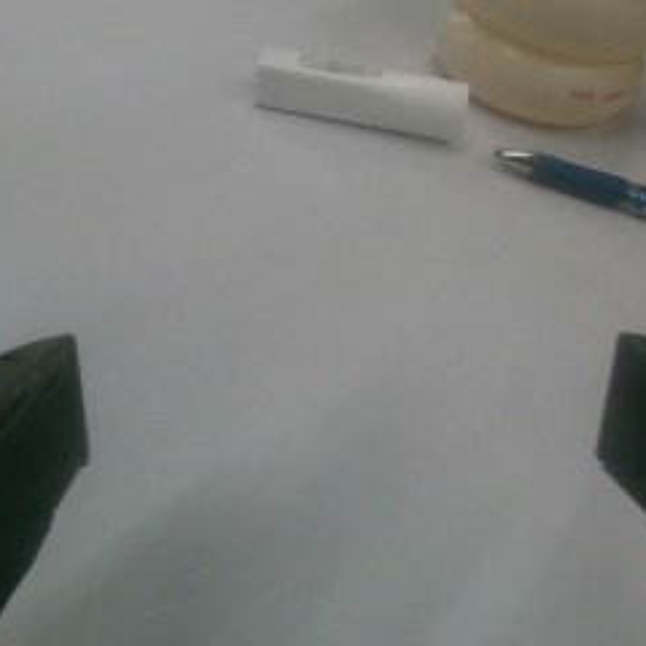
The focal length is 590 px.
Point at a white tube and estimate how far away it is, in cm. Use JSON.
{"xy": [318, 87], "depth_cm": 24.2}
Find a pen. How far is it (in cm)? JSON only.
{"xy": [577, 181], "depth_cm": 23.9}
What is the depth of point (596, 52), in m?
0.247
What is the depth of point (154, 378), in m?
0.155
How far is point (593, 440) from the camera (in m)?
0.163
